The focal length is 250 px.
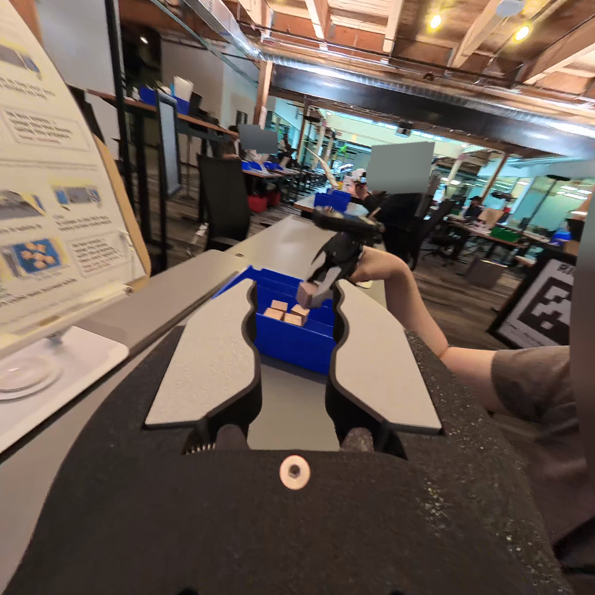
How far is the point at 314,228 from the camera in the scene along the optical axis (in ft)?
5.897

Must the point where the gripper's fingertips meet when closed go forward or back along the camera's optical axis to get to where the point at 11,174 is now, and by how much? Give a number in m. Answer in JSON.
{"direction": "forward", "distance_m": 0.117}

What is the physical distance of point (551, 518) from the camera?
0.301 metres

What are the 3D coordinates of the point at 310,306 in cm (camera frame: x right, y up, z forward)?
(2.6, -1.8, 48.4)

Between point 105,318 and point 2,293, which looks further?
point 105,318

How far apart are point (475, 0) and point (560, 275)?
5114mm

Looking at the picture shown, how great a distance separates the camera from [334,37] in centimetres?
476.2

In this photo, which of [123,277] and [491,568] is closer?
[491,568]

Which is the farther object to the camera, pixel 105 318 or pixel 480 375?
pixel 105 318

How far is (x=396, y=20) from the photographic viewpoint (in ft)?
11.780

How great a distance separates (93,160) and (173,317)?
12.57 inches

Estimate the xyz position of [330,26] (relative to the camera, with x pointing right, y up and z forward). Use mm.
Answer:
(629, 5118, 4714)

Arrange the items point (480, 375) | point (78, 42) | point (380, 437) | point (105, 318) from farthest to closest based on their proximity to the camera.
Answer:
point (78, 42), point (105, 318), point (480, 375), point (380, 437)

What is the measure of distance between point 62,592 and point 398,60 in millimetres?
6617

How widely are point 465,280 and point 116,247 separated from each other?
4.720 metres

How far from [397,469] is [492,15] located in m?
5.272

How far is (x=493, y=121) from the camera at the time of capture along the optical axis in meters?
4.866

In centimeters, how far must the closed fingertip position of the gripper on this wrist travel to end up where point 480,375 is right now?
44.2

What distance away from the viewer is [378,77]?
468.1 cm

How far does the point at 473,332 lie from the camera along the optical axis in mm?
2481

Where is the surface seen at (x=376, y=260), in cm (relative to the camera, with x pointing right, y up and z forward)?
(14.3, 6.7, 45.5)

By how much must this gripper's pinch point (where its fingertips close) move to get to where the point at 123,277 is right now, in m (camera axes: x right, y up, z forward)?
(-0.264, 0.022, 0.236)

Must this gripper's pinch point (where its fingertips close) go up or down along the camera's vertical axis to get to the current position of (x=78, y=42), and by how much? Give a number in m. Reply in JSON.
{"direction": "up", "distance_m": 3.782}

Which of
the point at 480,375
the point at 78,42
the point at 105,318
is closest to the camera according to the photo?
the point at 480,375

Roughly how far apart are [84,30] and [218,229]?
200.02 inches

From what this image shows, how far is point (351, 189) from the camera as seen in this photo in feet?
11.444

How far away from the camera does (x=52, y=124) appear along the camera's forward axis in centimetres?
30.0
